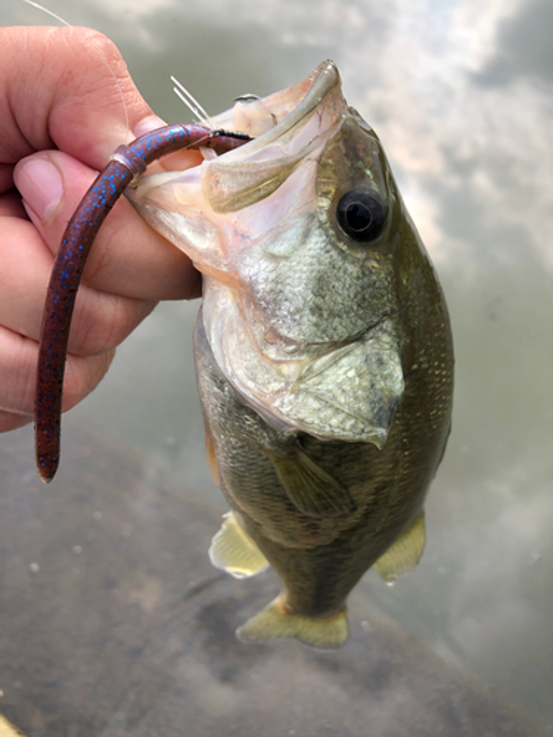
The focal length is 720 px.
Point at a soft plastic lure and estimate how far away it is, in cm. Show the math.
Location: (77, 258)
Edge pixels: (39, 470), (160, 128)
Apparent span = sqrt((160 - 39)^2 + (470 - 128)^2) = 363 px
Physical span ≈ 8.2 cm
Depth = focal length * physical span / apparent span = 720 * 8.2 / 363 = 16.3 cm
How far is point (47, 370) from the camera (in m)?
0.166
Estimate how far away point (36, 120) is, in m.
0.186
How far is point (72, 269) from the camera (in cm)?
16.2
